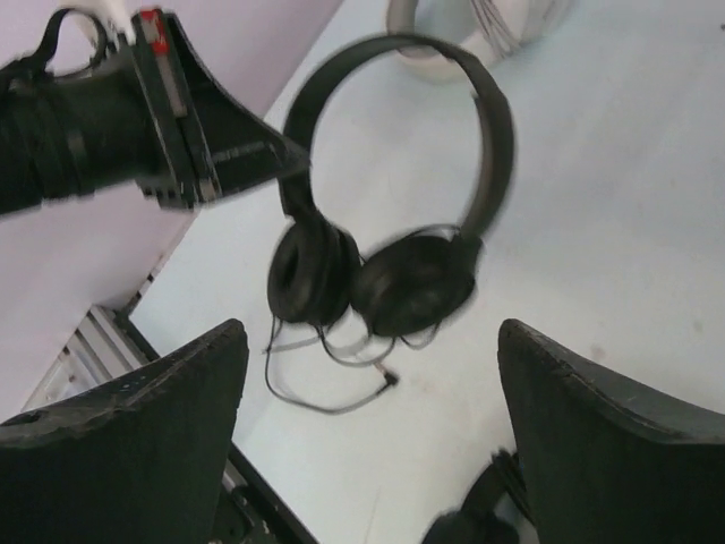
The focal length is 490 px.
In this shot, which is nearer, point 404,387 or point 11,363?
point 404,387

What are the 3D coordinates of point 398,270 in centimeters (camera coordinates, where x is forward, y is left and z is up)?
(26.1, -1.9, 0.1)

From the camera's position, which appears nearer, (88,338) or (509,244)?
(509,244)

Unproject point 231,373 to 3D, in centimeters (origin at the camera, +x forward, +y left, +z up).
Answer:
(13.0, 3.5, -2.7)

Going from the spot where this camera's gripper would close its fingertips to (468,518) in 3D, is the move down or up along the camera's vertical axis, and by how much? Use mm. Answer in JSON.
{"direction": "down", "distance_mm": 141}

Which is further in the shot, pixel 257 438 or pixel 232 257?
pixel 232 257

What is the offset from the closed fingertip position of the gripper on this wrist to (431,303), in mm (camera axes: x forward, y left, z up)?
(113, -34, 1)

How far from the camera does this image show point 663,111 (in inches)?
15.99

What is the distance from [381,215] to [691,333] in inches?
11.53

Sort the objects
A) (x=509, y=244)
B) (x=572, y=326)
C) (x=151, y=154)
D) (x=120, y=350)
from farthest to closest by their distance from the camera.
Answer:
(x=120, y=350) > (x=509, y=244) > (x=572, y=326) > (x=151, y=154)

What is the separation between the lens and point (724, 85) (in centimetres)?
38.9

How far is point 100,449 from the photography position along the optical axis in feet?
0.23

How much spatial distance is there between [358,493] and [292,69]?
592 millimetres

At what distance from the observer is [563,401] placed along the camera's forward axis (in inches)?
3.67

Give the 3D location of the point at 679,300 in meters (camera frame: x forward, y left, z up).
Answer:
(0.356, -0.236, -0.022)

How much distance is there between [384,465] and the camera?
1.386 ft

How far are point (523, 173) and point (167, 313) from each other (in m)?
0.45

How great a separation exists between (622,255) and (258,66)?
0.55 meters

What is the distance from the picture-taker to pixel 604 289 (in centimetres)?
38.4

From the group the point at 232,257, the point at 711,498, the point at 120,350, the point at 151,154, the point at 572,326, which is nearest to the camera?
the point at 711,498

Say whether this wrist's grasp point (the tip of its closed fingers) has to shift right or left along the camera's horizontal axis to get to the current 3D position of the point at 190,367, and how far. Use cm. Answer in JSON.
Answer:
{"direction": "left", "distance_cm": 4.0}

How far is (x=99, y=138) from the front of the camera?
233 mm

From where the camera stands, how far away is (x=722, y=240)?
1.164 feet

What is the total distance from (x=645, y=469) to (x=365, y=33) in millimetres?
641

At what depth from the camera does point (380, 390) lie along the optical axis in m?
0.45

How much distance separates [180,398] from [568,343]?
0.35m

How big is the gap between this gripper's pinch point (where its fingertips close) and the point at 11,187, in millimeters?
182
